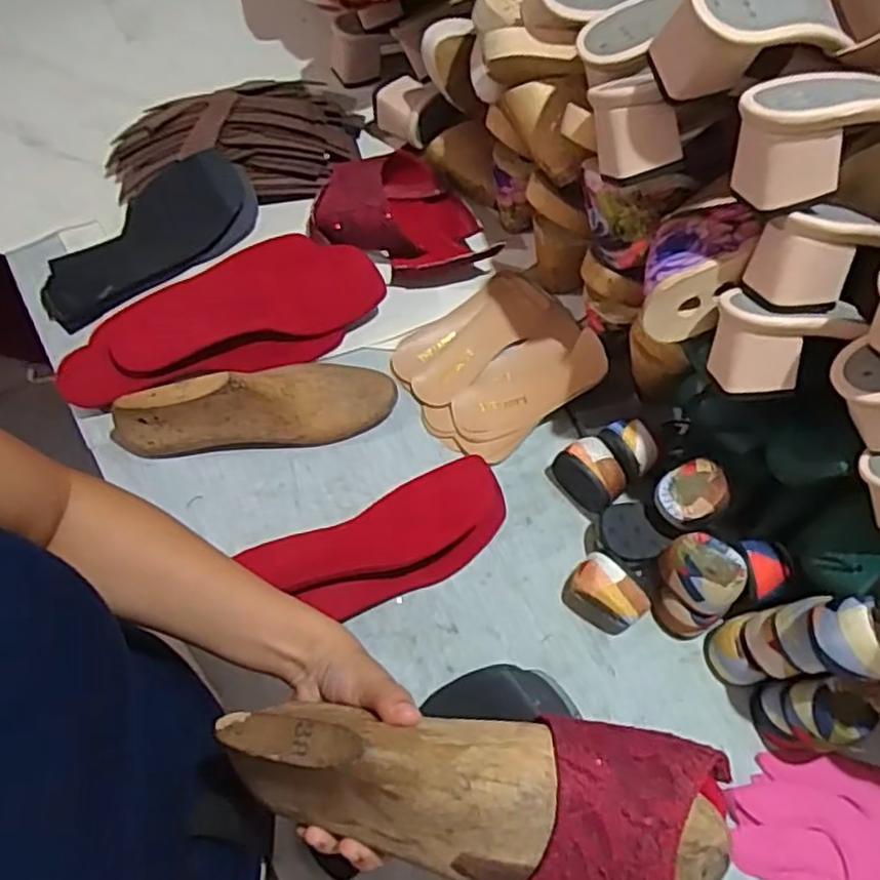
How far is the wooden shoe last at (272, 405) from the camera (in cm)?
61.7
